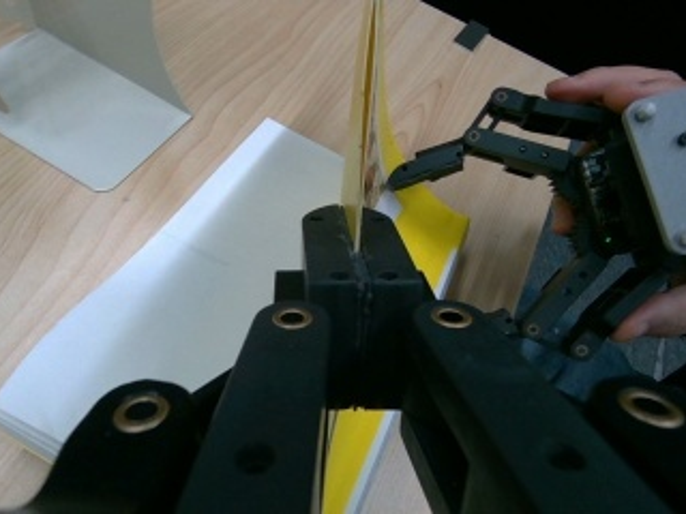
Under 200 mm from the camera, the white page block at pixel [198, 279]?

no

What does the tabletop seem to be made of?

It seems to be made of light wood or a wood-look laminate.

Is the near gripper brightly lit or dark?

Mostly dark

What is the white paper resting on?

The table

